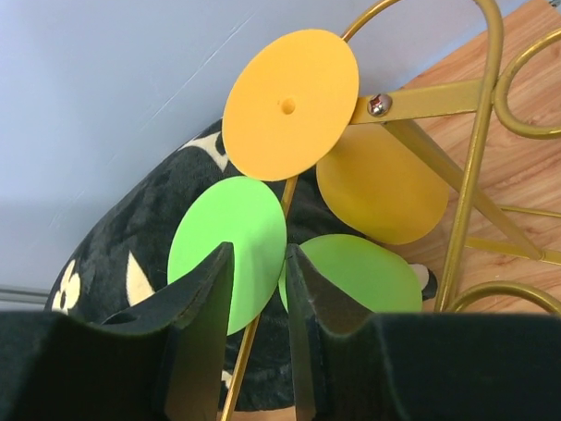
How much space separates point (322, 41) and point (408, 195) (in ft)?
0.404

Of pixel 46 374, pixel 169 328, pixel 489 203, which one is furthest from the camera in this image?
pixel 489 203

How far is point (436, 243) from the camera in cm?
42.8

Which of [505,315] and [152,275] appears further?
[152,275]

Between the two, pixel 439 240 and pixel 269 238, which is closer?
pixel 269 238

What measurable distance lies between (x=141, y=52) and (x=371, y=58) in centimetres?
29.9

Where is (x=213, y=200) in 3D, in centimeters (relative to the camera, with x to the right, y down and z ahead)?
(-3.3, -0.5, 17.9)

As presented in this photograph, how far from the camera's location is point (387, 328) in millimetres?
33

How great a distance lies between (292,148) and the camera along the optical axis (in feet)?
0.524

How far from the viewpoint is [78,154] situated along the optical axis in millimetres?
538

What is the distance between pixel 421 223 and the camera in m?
0.266

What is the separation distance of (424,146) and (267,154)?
0.231 ft

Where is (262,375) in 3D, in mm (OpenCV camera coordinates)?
(-18, 167, 366)

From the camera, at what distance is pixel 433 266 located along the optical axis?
1.384 ft

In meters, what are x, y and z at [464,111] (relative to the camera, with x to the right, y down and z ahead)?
(0.061, -0.033, 0.118)

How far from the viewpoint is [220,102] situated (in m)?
0.506

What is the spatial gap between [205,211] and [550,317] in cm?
15.9

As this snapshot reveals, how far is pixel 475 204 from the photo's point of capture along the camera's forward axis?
0.222m

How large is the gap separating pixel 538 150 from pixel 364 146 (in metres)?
0.300

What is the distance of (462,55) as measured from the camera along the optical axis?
483mm

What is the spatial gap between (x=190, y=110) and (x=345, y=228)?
28.4 centimetres

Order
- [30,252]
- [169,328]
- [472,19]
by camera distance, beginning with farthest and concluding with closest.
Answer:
[30,252] → [472,19] → [169,328]

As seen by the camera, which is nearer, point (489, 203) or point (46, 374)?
point (46, 374)
